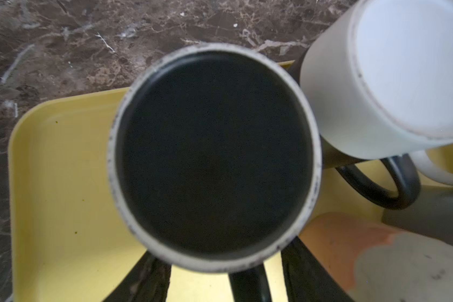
Along the gripper's pointing direction, would the yellow tray at (76, 250) lie beyond a 0.06 meters advance?

no

Along the gripper's pointing direction, would the white cup at (393, 83) lie beyond a 0.03 meters advance?

no

For alignment with the white cup at (393, 83), would you move the gripper left or right?

right

Is the yellow tray at (76, 250) leftwards compared to the claw?

yes

Gripper-frame vertical error to the yellow tray at (76, 250)?

Around 0.048 meters down, I think.

